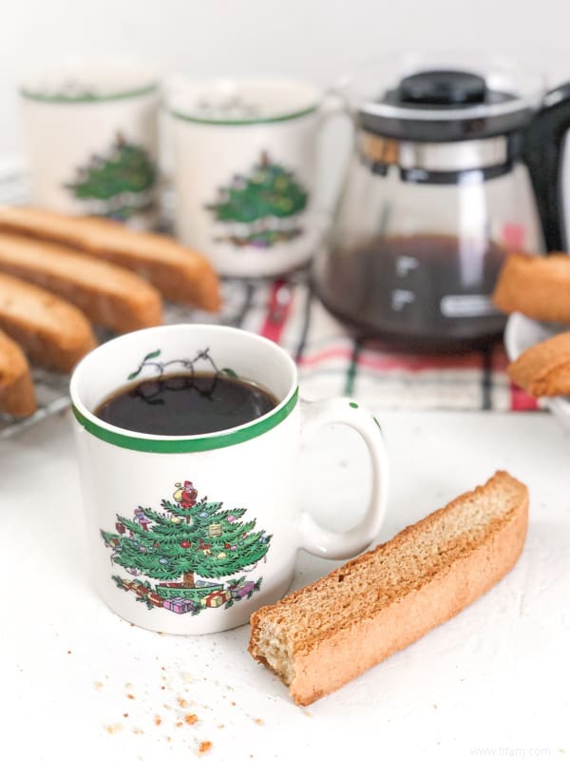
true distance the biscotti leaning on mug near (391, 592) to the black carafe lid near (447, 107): 271 mm.
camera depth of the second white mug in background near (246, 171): 867 mm.
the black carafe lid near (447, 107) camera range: 758 mm.
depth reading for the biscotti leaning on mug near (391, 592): 602 mm.
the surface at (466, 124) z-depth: 753 mm.
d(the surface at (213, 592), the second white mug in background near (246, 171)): 329 mm.
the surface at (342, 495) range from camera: 704 mm.
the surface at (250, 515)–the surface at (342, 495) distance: 114 mm.
